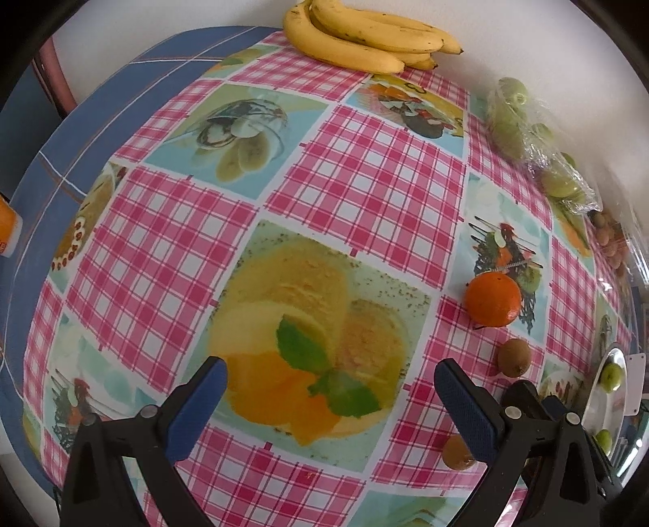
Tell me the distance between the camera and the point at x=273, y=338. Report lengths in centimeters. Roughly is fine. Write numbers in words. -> thirteen centimetres
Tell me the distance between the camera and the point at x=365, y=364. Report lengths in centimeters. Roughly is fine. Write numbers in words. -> thirteen centimetres
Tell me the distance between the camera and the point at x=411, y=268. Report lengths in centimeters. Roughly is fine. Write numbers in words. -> fifteen centimetres
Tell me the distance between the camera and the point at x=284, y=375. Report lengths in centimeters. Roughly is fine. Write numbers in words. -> twelve centimetres
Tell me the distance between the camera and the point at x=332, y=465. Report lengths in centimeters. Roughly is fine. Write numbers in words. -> eleven centimetres
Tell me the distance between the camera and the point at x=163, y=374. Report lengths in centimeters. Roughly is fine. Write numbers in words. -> eleven centimetres
